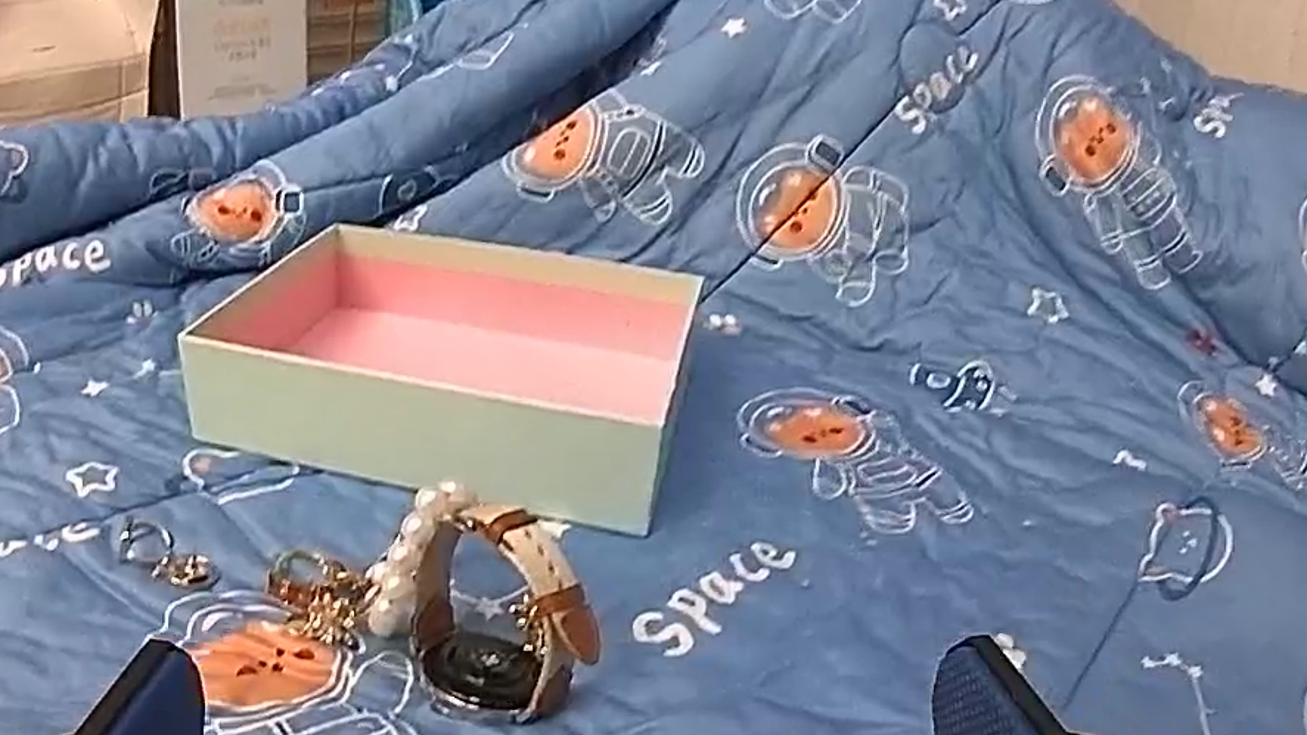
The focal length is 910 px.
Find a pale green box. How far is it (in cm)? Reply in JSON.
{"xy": [255, 385], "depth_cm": 34.6}
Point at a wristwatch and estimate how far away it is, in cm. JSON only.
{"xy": [477, 672], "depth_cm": 26.5}
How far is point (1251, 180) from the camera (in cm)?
44.1
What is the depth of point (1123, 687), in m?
0.264
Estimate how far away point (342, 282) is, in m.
0.486
